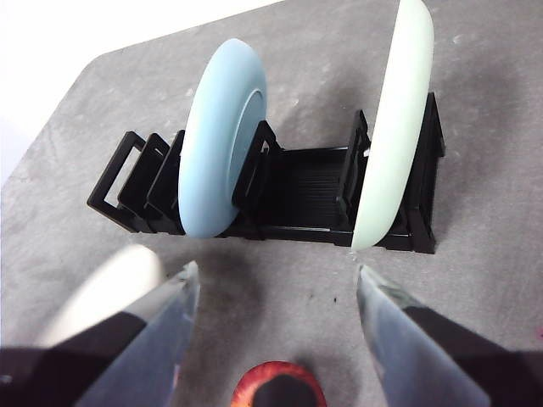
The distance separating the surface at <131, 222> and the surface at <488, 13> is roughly 515 mm.
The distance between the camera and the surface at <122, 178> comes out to 622 mm.
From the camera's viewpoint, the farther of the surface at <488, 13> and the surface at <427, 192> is the surface at <488, 13>.
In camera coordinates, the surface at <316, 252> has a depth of 393 mm.
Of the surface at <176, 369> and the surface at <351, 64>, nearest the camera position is the surface at <176, 369>.
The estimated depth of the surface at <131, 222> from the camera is 515 mm.
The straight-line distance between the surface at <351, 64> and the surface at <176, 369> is 489 mm.
